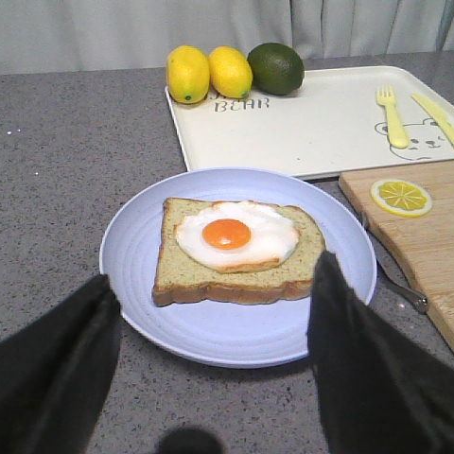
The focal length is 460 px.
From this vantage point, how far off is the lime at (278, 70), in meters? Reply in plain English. The z-distance from the camera to the lime at (278, 70) is 0.639 m.
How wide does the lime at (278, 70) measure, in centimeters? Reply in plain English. The breadth of the lime at (278, 70) is about 6.9 cm.
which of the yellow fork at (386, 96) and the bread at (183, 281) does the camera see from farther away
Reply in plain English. Between the yellow fork at (386, 96) and the bread at (183, 281), the object deeper in the scene is the yellow fork.
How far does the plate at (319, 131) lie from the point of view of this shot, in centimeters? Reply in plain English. In camera coordinates, the plate at (319, 131) has a depth of 59.5 cm.
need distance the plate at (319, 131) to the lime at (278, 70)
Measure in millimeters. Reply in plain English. The direct distance between the plate at (319, 131) and the lime at (278, 70) works out to 112 mm.
